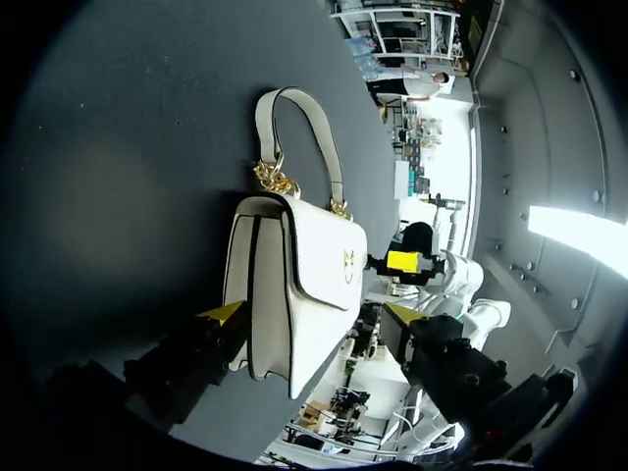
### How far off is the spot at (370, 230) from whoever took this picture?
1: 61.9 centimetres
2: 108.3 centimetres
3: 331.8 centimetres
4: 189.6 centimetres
1

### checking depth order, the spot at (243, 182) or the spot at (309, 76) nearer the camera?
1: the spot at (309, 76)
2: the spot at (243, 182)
2

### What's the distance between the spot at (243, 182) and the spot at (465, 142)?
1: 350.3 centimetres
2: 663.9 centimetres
2

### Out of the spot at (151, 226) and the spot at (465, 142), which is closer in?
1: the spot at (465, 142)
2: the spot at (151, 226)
2

